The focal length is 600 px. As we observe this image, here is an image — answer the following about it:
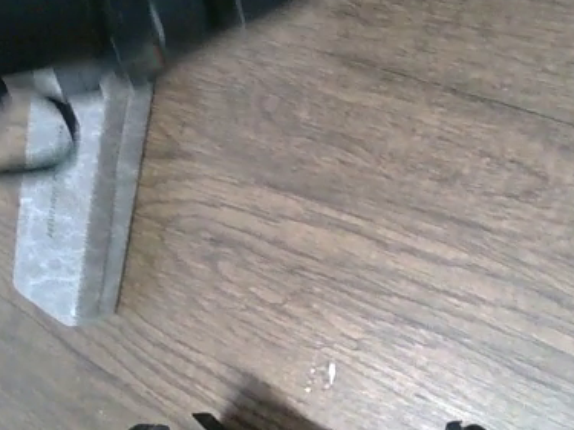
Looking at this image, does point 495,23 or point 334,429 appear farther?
point 334,429

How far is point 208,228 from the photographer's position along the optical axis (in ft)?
1.070

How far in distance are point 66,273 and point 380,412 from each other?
195 millimetres

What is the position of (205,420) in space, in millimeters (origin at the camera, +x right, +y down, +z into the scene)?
(-42, 108, 309)

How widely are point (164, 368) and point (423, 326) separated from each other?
17.1 centimetres

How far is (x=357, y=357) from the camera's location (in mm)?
278

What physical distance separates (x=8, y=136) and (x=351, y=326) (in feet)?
0.973

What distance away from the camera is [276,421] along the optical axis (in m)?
0.309

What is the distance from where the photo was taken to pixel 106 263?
355 mm

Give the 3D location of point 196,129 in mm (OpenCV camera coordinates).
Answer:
(-49, -46, 326)

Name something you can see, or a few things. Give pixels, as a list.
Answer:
- clear case [78, 213]

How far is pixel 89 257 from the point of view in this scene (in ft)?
1.125

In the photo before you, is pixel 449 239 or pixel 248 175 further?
pixel 248 175

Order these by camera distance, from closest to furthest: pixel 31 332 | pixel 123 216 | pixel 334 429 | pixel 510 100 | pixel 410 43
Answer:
pixel 510 100 → pixel 410 43 → pixel 334 429 → pixel 123 216 → pixel 31 332

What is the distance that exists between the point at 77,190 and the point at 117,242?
0.131ft

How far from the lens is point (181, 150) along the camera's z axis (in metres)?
0.334

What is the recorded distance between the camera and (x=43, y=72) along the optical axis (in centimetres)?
16.5

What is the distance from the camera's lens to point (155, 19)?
14.1 centimetres
